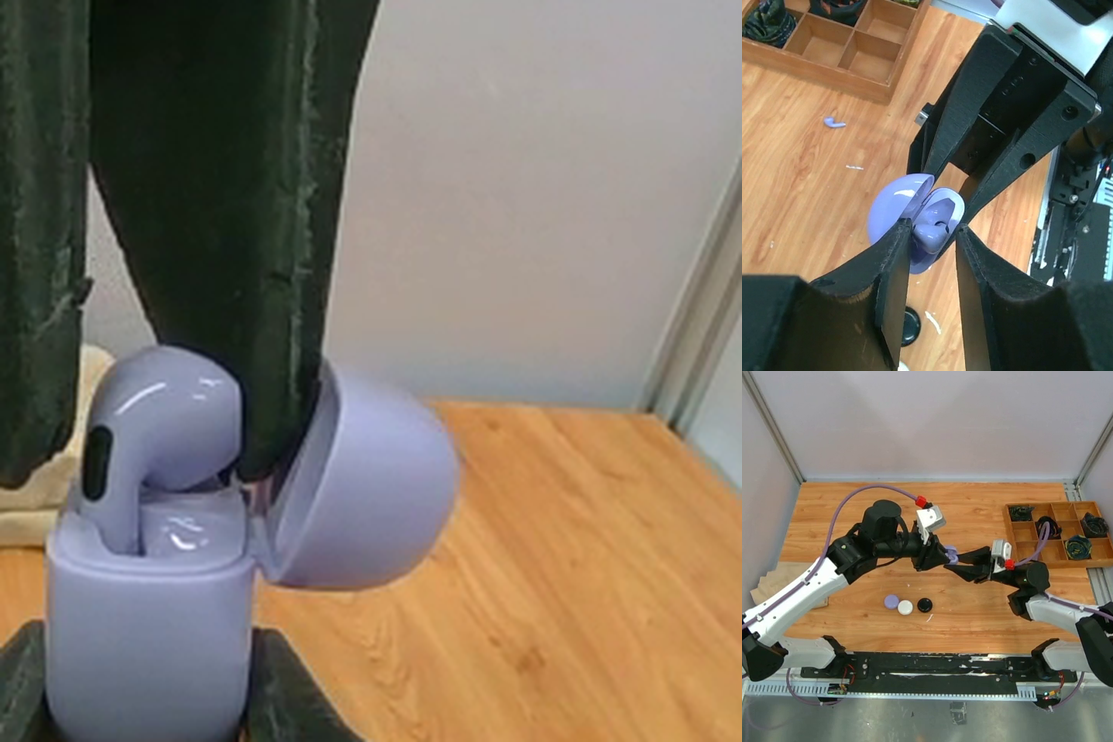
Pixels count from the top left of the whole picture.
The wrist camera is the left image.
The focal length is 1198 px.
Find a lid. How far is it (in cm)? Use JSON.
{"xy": [360, 483], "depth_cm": 11.6}
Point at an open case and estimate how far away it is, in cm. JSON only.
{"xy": [142, 697], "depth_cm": 11.1}
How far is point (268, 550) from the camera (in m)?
0.120
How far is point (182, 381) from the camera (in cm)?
12.2
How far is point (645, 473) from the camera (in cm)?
82.0
